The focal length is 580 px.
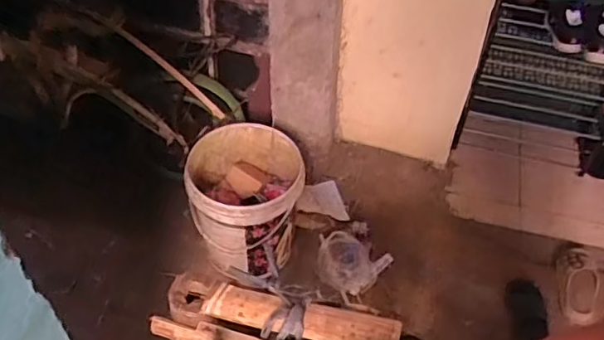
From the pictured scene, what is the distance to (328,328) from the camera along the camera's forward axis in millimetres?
610

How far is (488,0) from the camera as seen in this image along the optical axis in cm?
157.2

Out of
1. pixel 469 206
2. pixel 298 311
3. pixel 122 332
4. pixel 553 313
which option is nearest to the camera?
pixel 298 311

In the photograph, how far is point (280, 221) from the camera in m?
1.509

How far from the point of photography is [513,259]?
71.69 inches

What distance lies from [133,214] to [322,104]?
28.19 inches

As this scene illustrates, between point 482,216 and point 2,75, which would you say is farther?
point 482,216

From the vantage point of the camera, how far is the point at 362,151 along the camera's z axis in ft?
6.644

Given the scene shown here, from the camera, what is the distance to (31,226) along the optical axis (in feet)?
5.864

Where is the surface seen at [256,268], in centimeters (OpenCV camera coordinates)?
(-12.8, 27.8, 163.6)

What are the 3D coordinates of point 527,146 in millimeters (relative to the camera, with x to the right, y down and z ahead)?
(819, -86, 2105)

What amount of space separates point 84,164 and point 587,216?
5.445ft

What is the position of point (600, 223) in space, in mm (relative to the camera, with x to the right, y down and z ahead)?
(984, 177, 1912)

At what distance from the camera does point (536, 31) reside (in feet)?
6.144

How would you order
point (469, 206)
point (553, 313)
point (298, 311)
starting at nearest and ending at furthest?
1. point (298, 311)
2. point (553, 313)
3. point (469, 206)

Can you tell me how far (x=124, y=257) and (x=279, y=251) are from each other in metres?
0.472

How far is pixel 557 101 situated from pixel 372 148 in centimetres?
65.3

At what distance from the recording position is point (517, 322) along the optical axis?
1.653 m

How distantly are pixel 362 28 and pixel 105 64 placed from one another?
2.462ft

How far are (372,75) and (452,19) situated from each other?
30.3cm

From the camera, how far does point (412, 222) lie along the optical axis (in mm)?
1865

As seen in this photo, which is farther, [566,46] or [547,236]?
[547,236]
